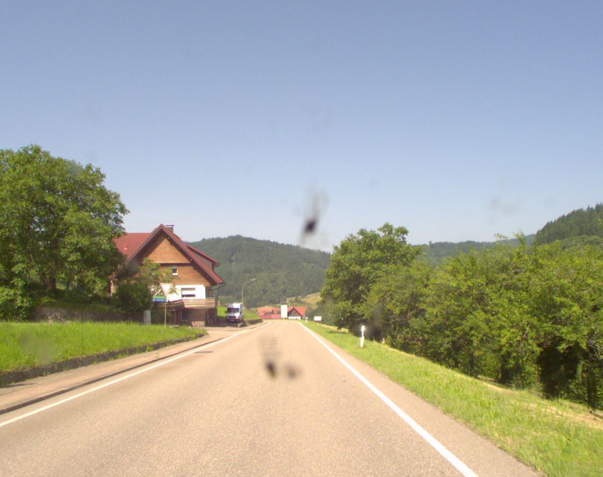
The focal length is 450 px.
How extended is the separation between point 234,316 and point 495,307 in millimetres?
48650

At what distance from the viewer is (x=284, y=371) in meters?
11.7

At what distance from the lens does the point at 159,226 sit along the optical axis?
50984 mm

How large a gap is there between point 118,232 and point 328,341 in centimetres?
1768

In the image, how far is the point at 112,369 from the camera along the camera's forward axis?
1207cm

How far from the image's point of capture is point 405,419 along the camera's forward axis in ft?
20.1

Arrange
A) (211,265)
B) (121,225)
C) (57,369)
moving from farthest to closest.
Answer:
(211,265), (121,225), (57,369)

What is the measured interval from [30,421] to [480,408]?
22.2 feet

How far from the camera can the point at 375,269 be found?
104ft

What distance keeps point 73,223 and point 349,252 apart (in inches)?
746

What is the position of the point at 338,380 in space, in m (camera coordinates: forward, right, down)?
(10.03, 0.86, 3.24)

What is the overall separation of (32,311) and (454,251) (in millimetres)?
27622

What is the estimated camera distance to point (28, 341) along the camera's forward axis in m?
11.7

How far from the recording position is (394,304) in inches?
1144

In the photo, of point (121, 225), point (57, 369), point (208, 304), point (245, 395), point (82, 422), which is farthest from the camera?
point (208, 304)

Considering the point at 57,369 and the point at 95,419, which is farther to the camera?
the point at 57,369

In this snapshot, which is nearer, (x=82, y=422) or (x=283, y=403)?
(x=82, y=422)

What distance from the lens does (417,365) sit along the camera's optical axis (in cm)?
1199

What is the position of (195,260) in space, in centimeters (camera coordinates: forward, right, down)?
(5111, -1222, 258)

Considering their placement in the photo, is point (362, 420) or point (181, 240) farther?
point (181, 240)

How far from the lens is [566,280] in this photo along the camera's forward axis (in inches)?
564

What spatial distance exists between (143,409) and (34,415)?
1717 mm

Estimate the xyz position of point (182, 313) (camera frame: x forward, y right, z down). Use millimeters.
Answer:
(51751, -14228, 8847)
